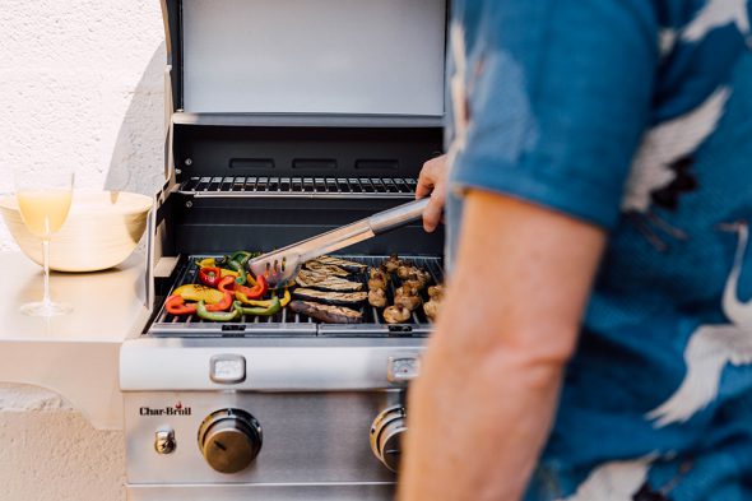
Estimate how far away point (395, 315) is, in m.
1.422
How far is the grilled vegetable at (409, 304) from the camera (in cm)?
147.5
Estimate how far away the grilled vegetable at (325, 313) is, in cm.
141.2
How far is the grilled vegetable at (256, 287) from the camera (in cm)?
151.0
